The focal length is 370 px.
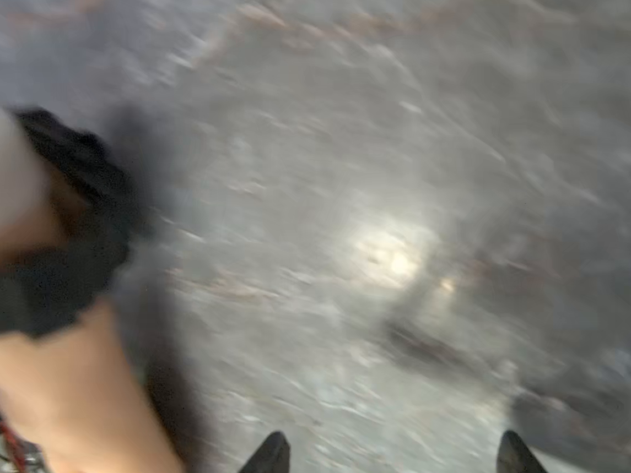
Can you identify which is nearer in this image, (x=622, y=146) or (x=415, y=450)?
(x=622, y=146)

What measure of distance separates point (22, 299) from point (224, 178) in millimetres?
61

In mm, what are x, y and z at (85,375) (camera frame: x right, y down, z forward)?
(-78, 46, 147)

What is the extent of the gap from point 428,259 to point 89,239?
0.345 feet

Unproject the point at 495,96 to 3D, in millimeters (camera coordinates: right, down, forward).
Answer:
(37, -27, 71)

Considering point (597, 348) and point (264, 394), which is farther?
point (264, 394)

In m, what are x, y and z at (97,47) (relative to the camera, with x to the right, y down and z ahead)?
(-0.070, -0.058, 0.142)

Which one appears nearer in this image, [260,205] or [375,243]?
[375,243]

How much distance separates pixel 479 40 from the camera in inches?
2.75

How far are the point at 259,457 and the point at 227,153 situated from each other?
79mm

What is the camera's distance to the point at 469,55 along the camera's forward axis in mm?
72

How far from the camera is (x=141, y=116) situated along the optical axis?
5.50 inches

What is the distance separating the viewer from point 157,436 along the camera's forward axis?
0.180 metres

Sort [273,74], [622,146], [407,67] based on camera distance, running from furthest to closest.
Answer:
[273,74]
[407,67]
[622,146]

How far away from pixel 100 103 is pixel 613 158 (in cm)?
16.1

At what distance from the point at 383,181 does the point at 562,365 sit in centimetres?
6.0

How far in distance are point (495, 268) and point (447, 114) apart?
0.115ft

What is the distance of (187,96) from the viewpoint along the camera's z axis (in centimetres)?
12.4

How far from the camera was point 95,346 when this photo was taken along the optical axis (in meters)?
0.148

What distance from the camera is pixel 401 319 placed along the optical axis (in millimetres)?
101

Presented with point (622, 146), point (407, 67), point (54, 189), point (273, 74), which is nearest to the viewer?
point (622, 146)

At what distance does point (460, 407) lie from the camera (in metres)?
0.099

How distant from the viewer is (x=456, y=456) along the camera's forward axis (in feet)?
0.343
